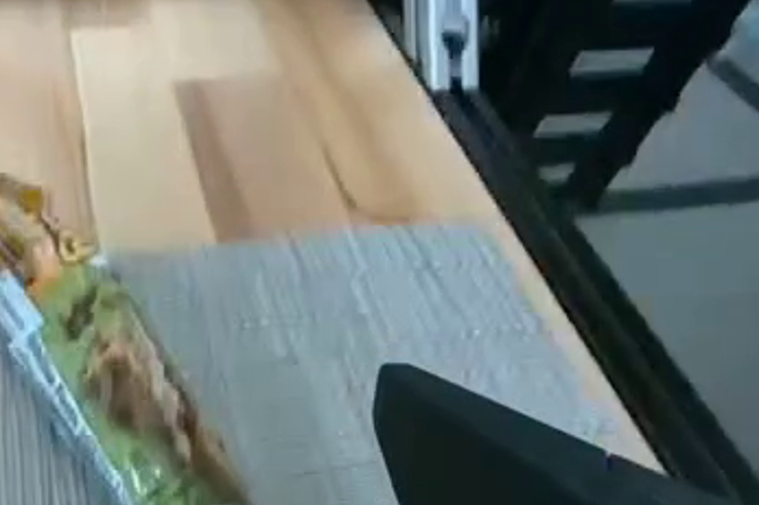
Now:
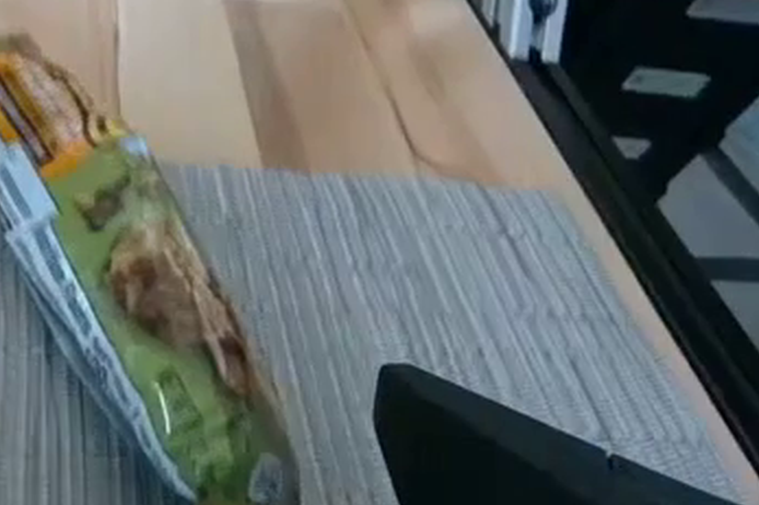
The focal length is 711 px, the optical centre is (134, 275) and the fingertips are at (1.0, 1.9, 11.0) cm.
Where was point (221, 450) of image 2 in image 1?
out of view
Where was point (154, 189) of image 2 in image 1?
[115, 298]
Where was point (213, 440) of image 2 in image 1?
[171, 501]
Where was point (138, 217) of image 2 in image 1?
[104, 325]
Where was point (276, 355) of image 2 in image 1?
[236, 409]
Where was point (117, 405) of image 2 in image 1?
[104, 477]
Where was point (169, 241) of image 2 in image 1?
[130, 343]
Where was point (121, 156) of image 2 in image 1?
[88, 273]
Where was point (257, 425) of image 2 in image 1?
[205, 485]
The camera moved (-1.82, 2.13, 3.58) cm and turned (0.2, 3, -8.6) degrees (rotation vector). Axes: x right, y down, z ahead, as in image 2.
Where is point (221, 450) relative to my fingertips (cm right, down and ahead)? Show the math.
Match in image 1: out of view, so can't triangulate
Depth ≈ 10.5 cm
Right of the camera = (x − centre x) × depth / focal length = (221 − 134) × 10.5 / 711 = 1.3 cm
Down from the camera = (y − centre y) × depth / focal length = (450 − 275) × 10.5 / 711 = 2.6 cm
Offset = (right, down, depth) − fingertips = (1.3, 2.6, 10.5) − (1.0, 1.9, 11.0) = (0.3, 0.7, -0.5) cm
Between the fingers? yes
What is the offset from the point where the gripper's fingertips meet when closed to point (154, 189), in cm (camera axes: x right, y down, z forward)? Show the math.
Match in image 1: (115, 298)
Lens distortion: small
Corrected for the turn = (115, 298) rotated by (-0.2, -3, 8.6) degrees = (74, 295)
Parallax in y = 295 − 189 = 106 px
Pixels from centre = 295 − 275 = 20 px
Depth = (focal length × move down − pixels from centre × move ahead) / parallax = (711 × 2.13 − 20 × 3.58) / 106 = (1514.43 − 71.6) / 106 = 1442.83 / 106 = 13.6 cm
Right of the camera = (x − centre x) × depth / focal length = (154 − 134) × 13.6 / 711 = 0.4 cm
Down from the camera = (y − centre y) × depth / focal length = (189 − 275) × 13.6 / 711 = -1.6 cm
Offset = (right, down, depth) − fingertips = (0.4, -1.6, 13.6) − (1.0, 1.9, 11.0) = (-0.6, -3.5, 2.6) cm
Between the fingers? no
